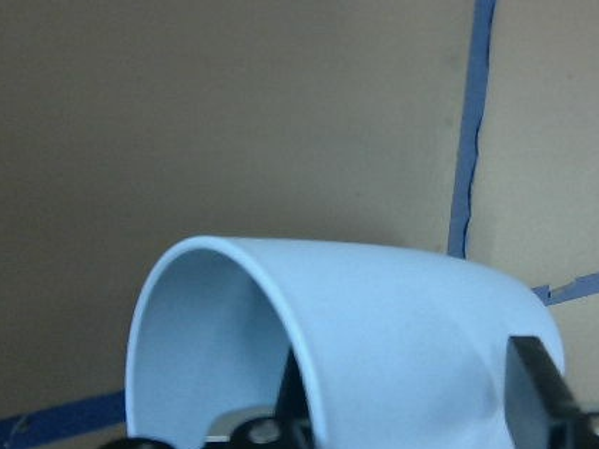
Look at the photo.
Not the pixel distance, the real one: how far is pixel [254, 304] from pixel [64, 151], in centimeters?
6.4 centimeters.

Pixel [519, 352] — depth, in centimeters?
14.4 centimeters.

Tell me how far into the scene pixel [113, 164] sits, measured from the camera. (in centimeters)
16.5 centimeters.

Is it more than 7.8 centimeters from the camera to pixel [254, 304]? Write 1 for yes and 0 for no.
1

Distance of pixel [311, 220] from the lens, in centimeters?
19.8 centimeters.

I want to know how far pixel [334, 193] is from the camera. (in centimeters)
19.9 centimeters.

